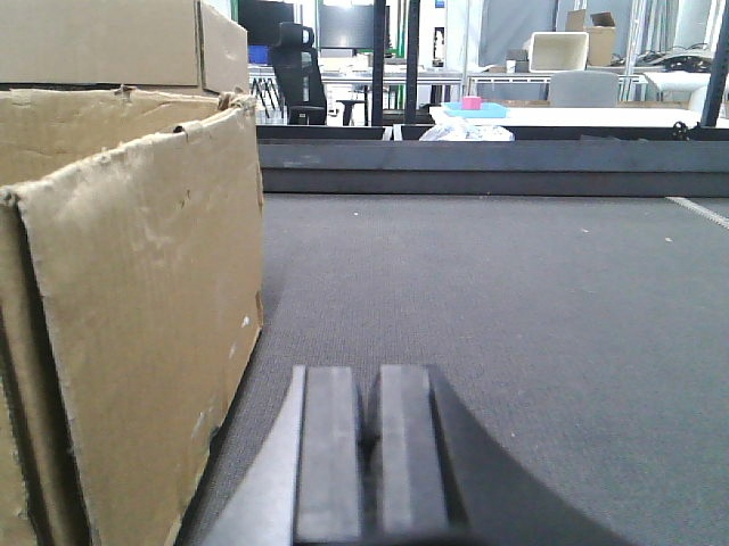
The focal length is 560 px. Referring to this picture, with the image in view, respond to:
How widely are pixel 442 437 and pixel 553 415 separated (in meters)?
0.315

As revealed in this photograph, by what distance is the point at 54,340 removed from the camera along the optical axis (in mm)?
163

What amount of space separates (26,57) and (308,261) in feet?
1.965

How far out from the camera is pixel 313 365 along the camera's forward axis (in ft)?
1.387

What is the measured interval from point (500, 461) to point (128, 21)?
94.5 cm

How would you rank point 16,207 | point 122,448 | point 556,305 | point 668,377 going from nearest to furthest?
point 16,207, point 122,448, point 668,377, point 556,305

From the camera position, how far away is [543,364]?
43.0cm

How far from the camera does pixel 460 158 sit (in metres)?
0.880

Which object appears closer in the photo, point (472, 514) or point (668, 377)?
point (472, 514)

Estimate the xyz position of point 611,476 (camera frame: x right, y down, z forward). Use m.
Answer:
(0.138, 0.124, 0.319)

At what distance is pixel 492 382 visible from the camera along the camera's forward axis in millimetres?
407

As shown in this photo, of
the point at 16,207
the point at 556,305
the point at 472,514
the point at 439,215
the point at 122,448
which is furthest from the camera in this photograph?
the point at 439,215

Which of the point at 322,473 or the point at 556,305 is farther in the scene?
the point at 556,305

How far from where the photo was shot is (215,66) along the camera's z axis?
3.076 ft

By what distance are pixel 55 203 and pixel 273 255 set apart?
48.9 cm

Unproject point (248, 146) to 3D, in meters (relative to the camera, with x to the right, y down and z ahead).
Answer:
(-0.082, -0.078, 0.401)

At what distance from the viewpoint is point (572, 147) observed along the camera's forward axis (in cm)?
86.8

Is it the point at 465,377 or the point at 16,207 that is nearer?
the point at 16,207

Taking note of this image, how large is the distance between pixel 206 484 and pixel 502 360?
23.3 centimetres

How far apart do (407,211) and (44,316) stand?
0.678 meters

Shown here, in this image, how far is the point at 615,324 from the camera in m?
0.490

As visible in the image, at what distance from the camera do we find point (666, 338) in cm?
46.5

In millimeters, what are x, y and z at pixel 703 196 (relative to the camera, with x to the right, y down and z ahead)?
(527, -92, 884)
